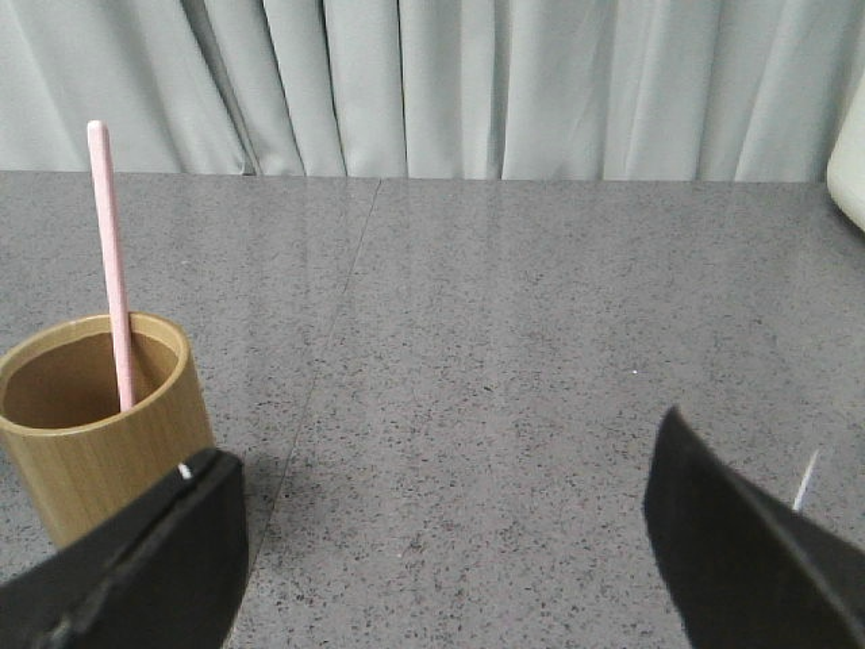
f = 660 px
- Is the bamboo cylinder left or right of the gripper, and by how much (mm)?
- 138 mm left
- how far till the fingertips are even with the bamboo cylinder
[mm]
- roughly 127 mm
